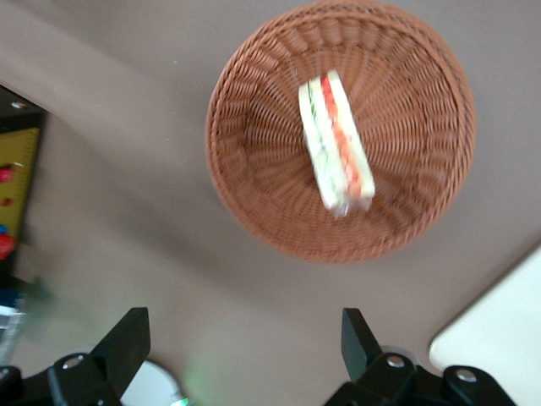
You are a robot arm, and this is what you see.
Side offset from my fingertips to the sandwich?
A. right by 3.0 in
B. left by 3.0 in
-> A.
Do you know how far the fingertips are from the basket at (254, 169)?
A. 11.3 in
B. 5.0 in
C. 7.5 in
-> A.
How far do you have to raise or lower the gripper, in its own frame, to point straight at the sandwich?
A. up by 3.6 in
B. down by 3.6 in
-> A.
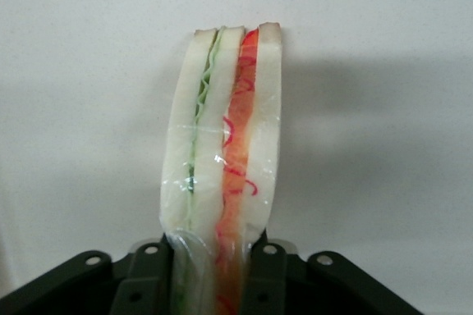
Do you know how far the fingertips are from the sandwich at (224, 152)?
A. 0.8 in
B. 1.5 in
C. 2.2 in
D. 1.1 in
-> C.
